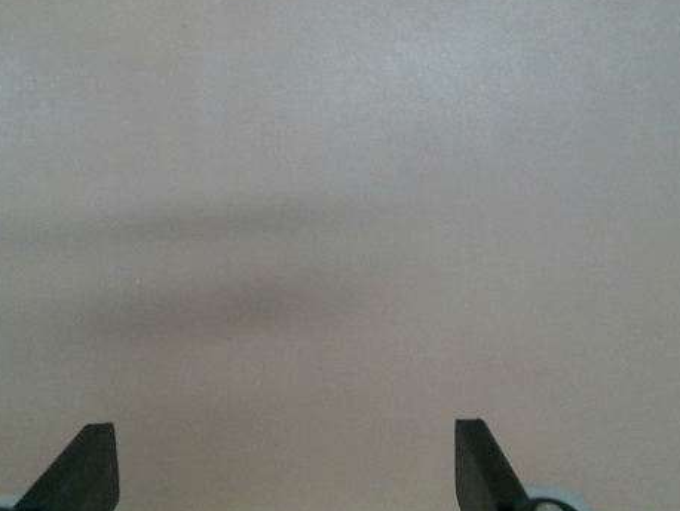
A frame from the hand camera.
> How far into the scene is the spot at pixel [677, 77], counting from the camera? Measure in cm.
57.2 centimeters
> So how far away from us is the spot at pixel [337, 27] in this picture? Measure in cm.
56.1 centimeters
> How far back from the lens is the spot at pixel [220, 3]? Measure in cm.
55.6 centimeters
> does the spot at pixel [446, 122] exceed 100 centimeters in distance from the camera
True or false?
false
